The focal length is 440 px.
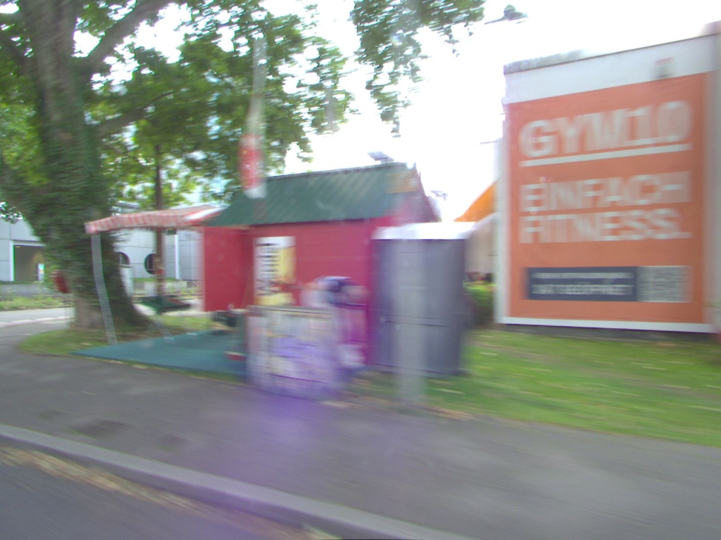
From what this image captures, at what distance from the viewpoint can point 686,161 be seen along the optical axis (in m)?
9.63

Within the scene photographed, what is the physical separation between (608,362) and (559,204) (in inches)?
172

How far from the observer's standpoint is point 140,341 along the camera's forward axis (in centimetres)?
846

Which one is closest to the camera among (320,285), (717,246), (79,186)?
(320,285)

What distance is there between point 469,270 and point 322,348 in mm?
2811

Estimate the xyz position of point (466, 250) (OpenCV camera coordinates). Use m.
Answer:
(1.51, -0.27, 6.30)

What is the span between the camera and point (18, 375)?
6316 millimetres

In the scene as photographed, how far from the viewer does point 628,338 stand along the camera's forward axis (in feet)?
33.3

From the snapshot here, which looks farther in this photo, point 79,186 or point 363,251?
point 79,186

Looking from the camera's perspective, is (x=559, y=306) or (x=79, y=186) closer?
(x=79, y=186)

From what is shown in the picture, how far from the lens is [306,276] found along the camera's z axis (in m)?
6.72

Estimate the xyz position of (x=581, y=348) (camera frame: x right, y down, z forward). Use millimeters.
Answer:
(4426, 1506, 8756)

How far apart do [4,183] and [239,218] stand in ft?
16.4

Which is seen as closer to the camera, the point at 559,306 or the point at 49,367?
the point at 49,367

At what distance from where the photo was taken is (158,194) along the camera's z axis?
1478cm

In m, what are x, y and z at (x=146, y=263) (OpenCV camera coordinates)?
(-28.47, -0.78, 59.32)

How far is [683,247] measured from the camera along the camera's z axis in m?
9.68

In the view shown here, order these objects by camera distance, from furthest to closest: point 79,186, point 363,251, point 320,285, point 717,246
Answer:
point 717,246 > point 79,186 > point 363,251 > point 320,285

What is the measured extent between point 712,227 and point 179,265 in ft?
157

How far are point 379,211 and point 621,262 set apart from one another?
7072 mm

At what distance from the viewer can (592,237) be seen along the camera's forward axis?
34.2 ft

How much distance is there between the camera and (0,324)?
13333 millimetres

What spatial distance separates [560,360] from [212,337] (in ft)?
21.7
